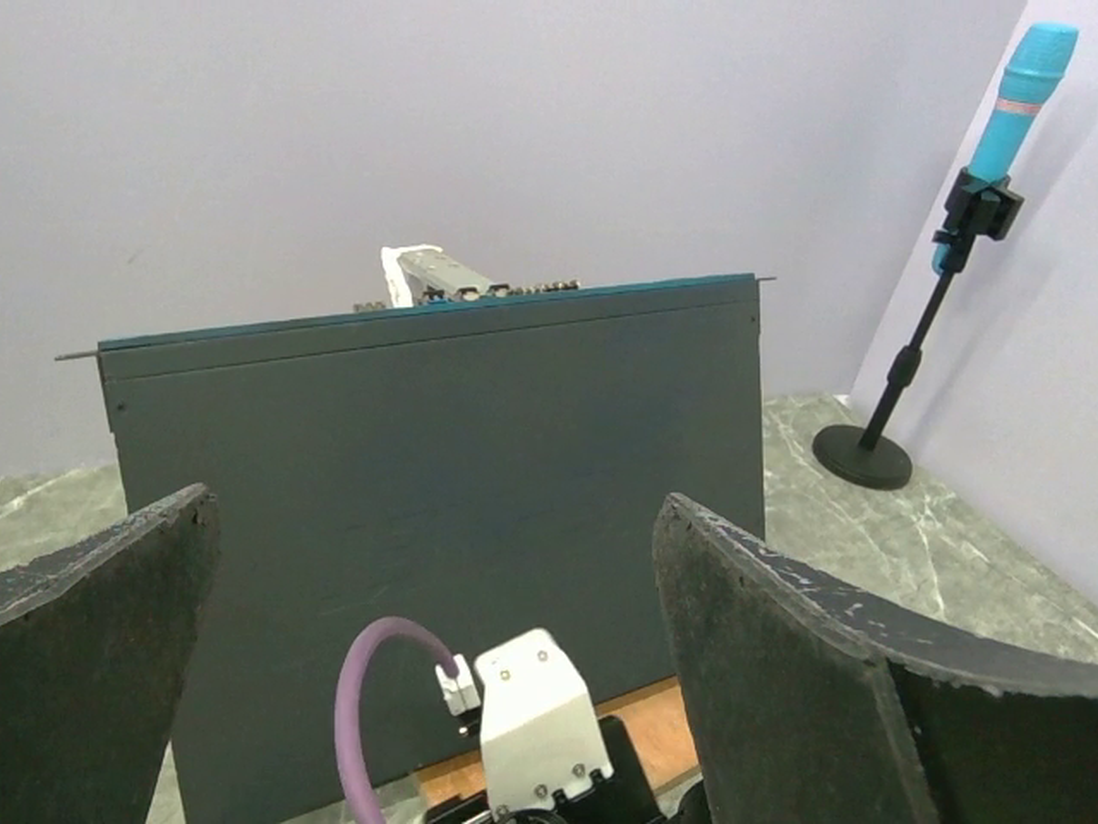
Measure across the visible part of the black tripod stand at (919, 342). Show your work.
Physical size ≈ 33.6 cm
Opposite edges: (850, 481), (1001, 179)
Size in pixels = √((1001 − 850)² + (481 − 179)²) = 338 px
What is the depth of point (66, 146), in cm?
58.0
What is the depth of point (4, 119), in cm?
55.8
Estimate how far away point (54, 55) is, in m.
0.545
